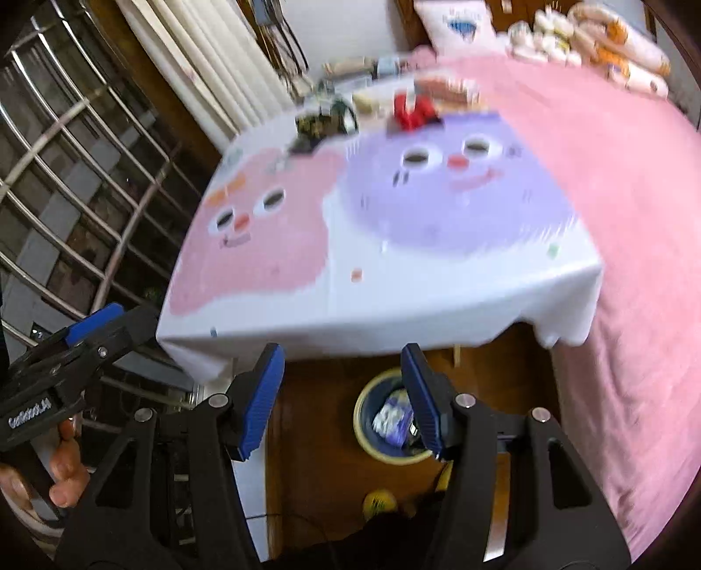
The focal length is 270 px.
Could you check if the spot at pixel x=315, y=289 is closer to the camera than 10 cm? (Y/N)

N

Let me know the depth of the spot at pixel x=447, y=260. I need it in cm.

about 28.3 cm

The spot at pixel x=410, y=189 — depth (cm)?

about 35.3 cm

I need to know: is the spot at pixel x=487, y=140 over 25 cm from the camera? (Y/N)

Y

